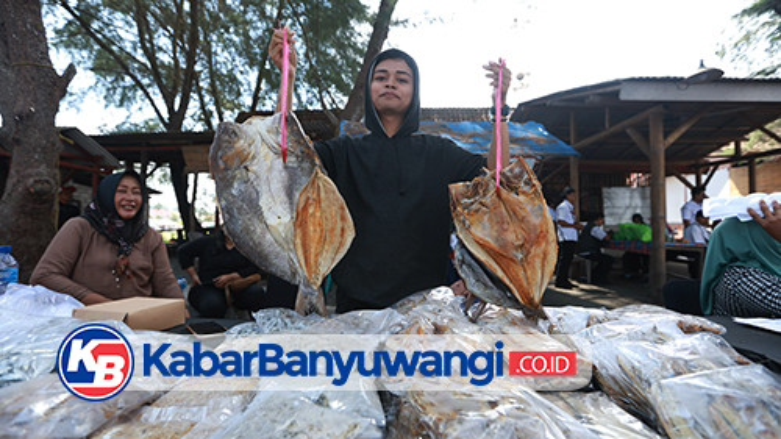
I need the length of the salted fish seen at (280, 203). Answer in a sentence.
I'd put the salted fish seen at (280, 203) at 1.7 feet.

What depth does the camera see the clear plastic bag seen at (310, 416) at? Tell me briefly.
Looks like 2.4 feet.

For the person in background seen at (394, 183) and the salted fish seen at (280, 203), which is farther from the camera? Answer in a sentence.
The person in background is more distant.

